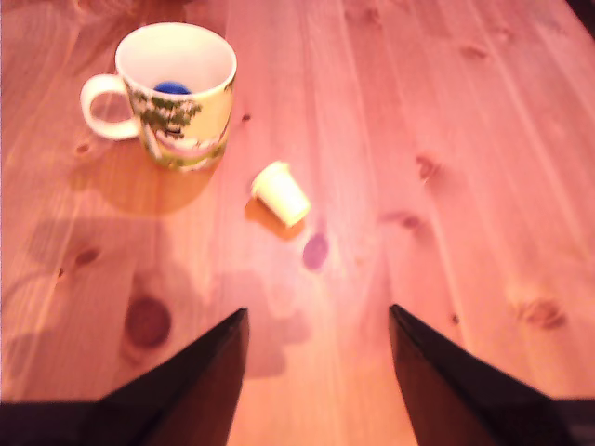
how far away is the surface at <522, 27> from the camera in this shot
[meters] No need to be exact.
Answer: 0.58
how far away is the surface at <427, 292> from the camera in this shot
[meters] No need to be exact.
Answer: 0.32
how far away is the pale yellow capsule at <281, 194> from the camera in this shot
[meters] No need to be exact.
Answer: 0.32
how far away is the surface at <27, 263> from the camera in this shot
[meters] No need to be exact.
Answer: 0.28
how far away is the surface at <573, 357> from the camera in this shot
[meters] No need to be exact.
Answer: 0.31
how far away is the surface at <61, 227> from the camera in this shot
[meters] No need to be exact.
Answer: 0.30
